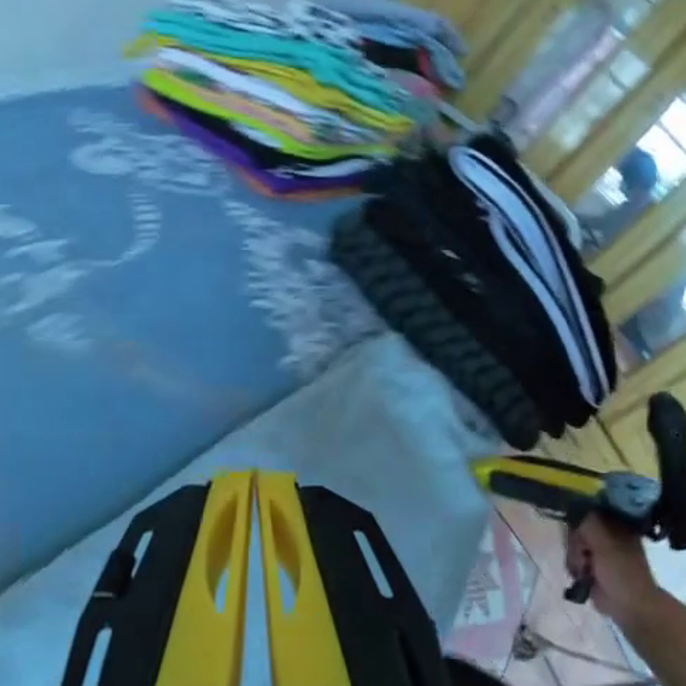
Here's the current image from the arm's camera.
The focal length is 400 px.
Operator: Checking: how far is the surface at column 60, row 476 from my camera right now?
(A) 80 centimeters (B) 49 centimeters (C) 30 centimeters (D) 133 centimeters
Robot: (C)
Operator: How far back from the lens is the surface at column 567, row 652?
(A) 158 centimeters (B) 679 centimeters (C) 76 centimeters (D) 327 centimeters
Robot: (A)
Operator: Camera-to-surface at column 24, row 439 range?
(A) 43 centimeters (B) 30 centimeters
Robot: (B)
Operator: Need depth of the surface at column 537, row 580 from the camera.
(A) 109 centimeters (B) 174 centimeters (C) 278 centimeters
Robot: (B)
Operator: Say the depth of the surface at column 291, row 350.
(A) 37 centimeters (B) 57 centimeters
Robot: (B)
Operator: camera to the surface at column 480, row 617 longer than camera to the surface at column 486, row 222?
(A) Yes (B) No
Robot: (A)
Operator: how far is it the surface at column 537, row 580 to the surface at column 60, row 476
(A) 148 centimeters (B) 333 centimeters (C) 222 centimeters (D) 499 centimeters
Robot: (C)
